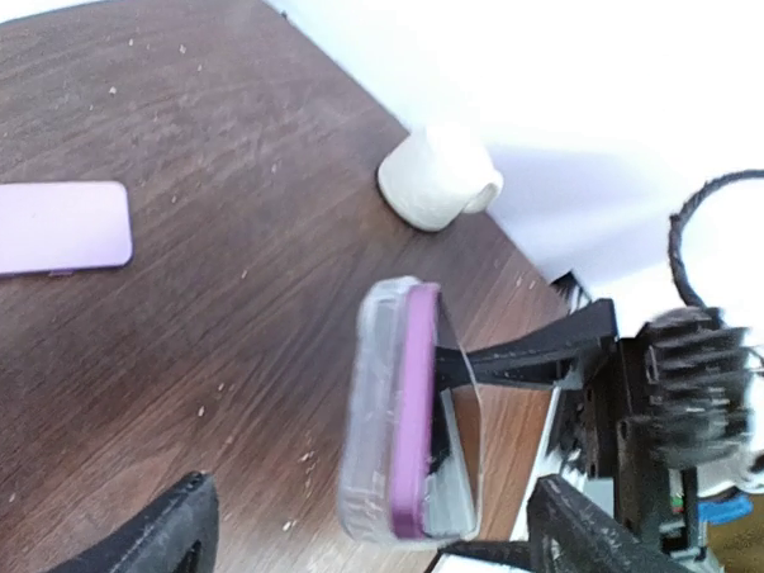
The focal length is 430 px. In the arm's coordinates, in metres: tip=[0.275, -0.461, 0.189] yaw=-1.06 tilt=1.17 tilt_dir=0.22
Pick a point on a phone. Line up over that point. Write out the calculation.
Phone: at (42, 227)
Spot straight below the gripper: (206, 523)
Offset right in the image ≈ -0.155 m
Offset up in the image ≈ 0.149 m
Image right, in the arm's axes = (cos(yaw), sin(yaw)) = (cos(-1.06), sin(-1.06)) = (0.489, -0.872)
Image up, in the arm's axes = (-sin(yaw), cos(yaw)) = (0.872, 0.489)
Move = offset right × image right + offset up × image up = -0.155 × (0.489, -0.872) + 0.149 × (0.872, 0.489) = (0.054, 0.208) m
Goal = tip + move = (0.275, -0.461) + (0.054, 0.208) = (0.329, -0.253) m
Distance to move = √(0.054² + 0.208²) = 0.215 m
Already lined up (within 0.02 m)? 0.215 ≥ 0.02, so no
